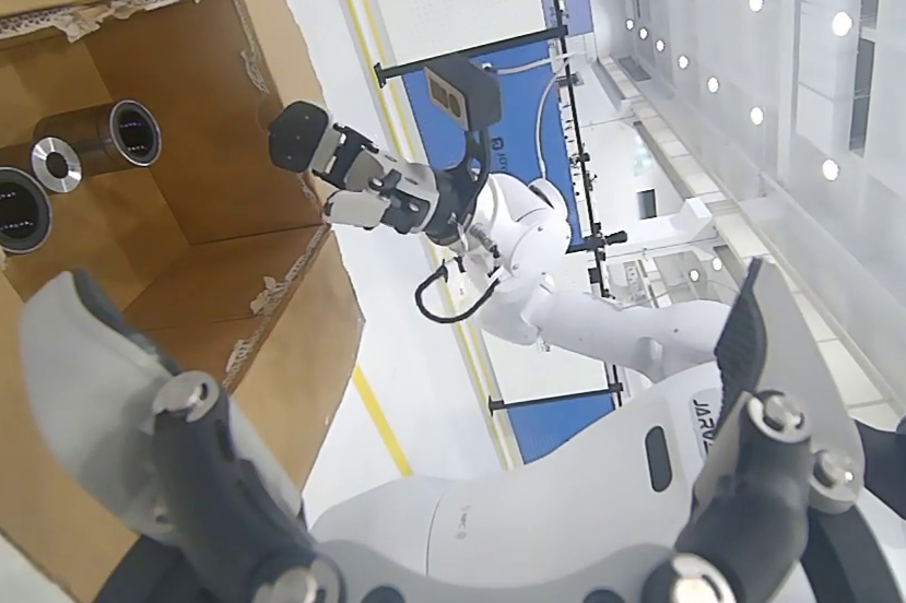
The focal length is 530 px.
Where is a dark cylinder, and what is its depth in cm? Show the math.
Location: (113, 138)
Opposite edges: (91, 107), (104, 172)
Apparent span = √((104 − 91)² + (172 − 107)²) = 66 px
Real span ≈ 4.8 cm
Distance = focal length × real span ÷ apparent span = 530 × 4.8 ÷ 66 = 38.5 cm
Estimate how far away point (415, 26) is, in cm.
299.9
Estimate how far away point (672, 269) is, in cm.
713.9
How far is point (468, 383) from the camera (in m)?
4.045
